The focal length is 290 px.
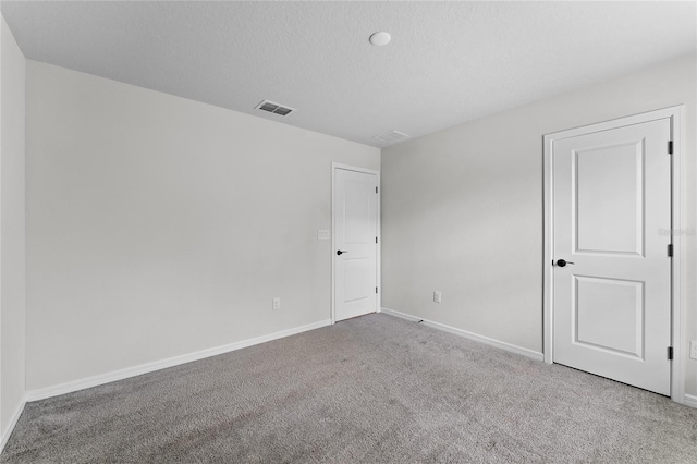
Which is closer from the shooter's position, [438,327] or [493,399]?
[493,399]

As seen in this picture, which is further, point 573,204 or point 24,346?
point 573,204

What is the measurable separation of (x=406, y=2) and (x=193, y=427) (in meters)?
2.82

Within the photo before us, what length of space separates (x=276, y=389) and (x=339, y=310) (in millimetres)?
1750

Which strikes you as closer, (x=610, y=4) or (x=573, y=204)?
(x=610, y=4)

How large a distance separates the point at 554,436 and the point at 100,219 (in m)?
3.56

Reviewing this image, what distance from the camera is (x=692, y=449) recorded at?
5.42 feet

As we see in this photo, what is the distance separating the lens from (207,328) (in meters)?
2.91

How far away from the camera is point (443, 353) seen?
2969mm

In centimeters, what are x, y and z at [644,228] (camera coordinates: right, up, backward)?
(228, 3, -226)

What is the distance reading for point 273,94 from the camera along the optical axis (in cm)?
269

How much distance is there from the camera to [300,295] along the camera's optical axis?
3.60m

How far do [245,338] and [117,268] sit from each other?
4.49 feet

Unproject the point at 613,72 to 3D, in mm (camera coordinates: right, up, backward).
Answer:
(2095, 1260, -2320)

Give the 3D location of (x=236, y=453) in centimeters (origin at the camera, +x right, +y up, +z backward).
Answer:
(-62, -124, -164)

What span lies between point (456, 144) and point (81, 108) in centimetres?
358

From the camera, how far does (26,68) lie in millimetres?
2115

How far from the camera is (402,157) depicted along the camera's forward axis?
4.15 metres

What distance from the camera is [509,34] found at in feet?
6.14

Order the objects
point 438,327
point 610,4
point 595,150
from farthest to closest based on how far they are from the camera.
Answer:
point 438,327 > point 595,150 > point 610,4

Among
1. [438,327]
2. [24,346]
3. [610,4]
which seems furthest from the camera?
[438,327]

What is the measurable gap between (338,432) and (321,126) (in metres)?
3.06

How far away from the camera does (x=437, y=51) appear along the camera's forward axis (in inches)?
80.7
